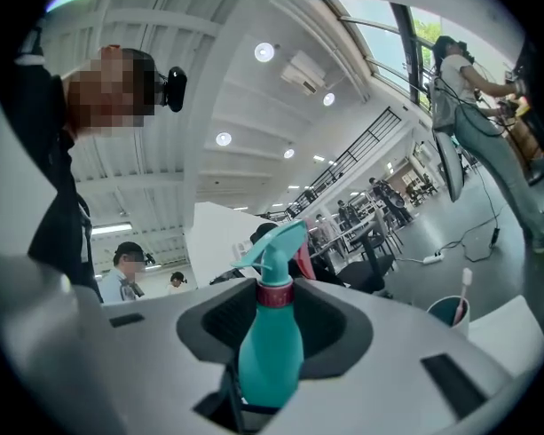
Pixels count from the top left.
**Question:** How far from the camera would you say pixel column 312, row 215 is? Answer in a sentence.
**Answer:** Along the camera's viewing axis, pixel column 312, row 215 is 21.3 ft out.

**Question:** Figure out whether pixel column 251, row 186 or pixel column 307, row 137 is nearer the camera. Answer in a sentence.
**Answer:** Comparing pixel column 307, row 137 and pixel column 251, row 186, the smaller distance from the camera belongs to pixel column 307, row 137.

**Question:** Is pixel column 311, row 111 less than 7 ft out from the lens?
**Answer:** no

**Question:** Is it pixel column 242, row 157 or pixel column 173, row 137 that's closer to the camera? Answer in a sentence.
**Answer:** Of pixel column 242, row 157 and pixel column 173, row 137, the one in front from the camera's view is pixel column 173, row 137.

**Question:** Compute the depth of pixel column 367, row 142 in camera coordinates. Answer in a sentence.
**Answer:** From where the picture was taken, pixel column 367, row 142 is about 13.9 ft away.

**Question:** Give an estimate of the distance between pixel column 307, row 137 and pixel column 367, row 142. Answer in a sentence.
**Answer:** The segment joining pixel column 307, row 137 and pixel column 367, row 142 has a length of 9.5 ft.

